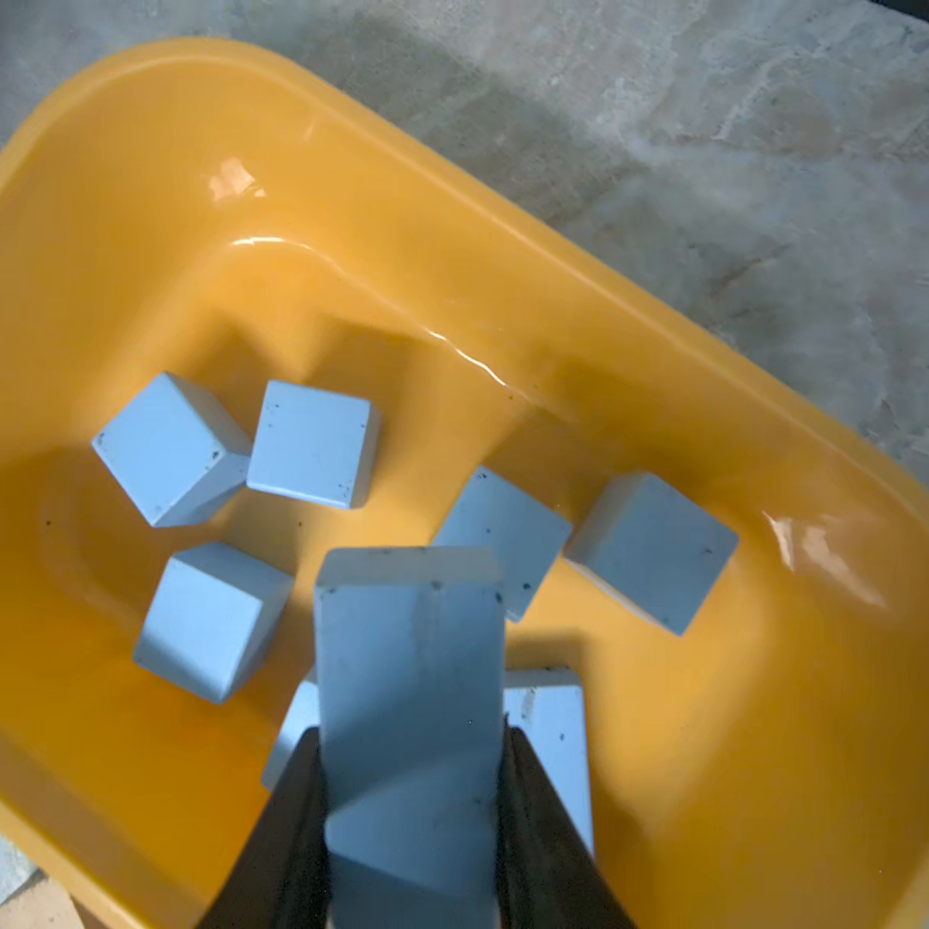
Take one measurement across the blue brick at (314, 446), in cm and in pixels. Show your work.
Real span ≈ 2.8 cm
Edge pixels: (304, 499), (326, 392)
Span in pixels = √((326 − 304)² + (499 − 392)²) = 109 px
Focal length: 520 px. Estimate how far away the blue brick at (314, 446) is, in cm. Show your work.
Depth = focal length × real span ÷ span in pixels = 520 × 2.8 ÷ 109 = 13.4 cm
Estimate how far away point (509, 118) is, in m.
0.182
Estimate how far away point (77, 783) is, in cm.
11.9
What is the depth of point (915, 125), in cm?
17.7
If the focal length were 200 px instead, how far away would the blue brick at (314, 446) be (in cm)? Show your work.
Depth = focal length × real span ÷ span in pixels = 200 × 2.8 ÷ 109 = 5.1 cm
